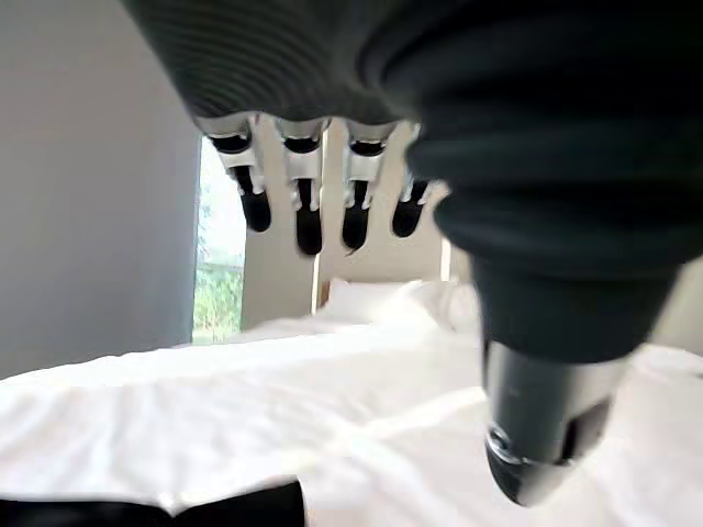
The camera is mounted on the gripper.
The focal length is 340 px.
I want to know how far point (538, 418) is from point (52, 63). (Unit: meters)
1.22
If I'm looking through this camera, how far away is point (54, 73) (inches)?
33
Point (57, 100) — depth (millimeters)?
839
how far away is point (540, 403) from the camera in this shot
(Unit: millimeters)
76
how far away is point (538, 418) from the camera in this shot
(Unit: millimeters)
78
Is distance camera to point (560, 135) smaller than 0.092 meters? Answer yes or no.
yes
